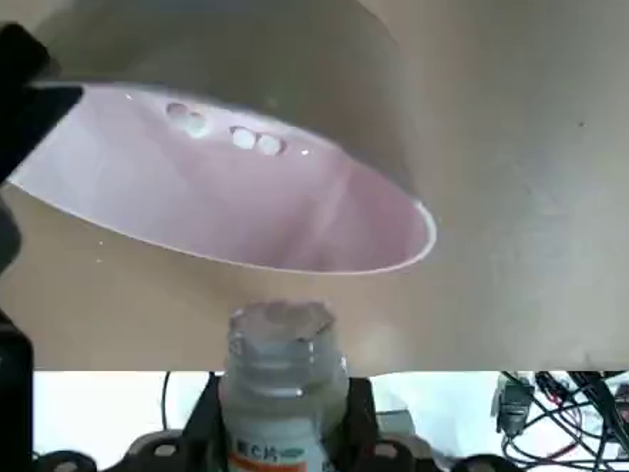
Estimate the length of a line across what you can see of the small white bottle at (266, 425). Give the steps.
Real size ≈ 2.6 cm
Edges: (225, 425), (339, 425)
Size in pixels = 339 - 225 = 114 px
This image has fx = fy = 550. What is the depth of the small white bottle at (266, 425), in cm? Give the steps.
Depth = focal length × real size / size in pixels = 550 × 2.6 / 114 = 12.5 cm
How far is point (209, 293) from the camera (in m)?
0.55
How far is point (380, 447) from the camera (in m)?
0.11
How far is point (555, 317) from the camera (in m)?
0.54
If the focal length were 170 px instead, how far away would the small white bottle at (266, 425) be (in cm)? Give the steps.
Depth = focal length × real size / size in pixels = 170 × 2.6 / 114 = 3.9 cm
